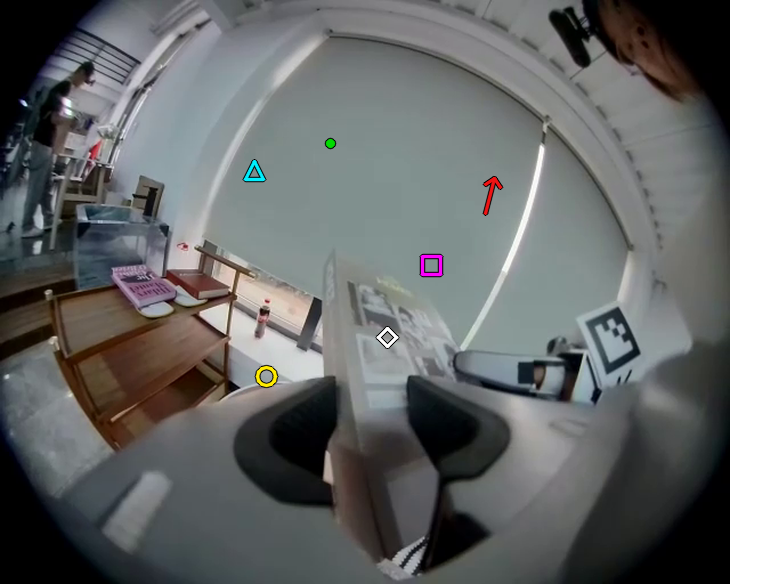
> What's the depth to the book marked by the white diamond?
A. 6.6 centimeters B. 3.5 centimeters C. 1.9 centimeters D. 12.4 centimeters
D. 12.4 centimeters
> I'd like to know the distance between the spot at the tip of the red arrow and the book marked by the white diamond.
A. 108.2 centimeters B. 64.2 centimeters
A. 108.2 centimeters
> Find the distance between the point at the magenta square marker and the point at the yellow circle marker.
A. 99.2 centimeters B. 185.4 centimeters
A. 99.2 centimeters
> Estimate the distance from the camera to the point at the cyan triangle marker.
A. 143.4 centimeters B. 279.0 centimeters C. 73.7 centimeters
C. 73.7 centimeters
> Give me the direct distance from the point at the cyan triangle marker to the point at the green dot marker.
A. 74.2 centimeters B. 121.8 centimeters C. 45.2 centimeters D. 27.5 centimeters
C. 45.2 centimeters
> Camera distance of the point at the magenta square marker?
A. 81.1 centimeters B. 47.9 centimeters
A. 81.1 centimeters
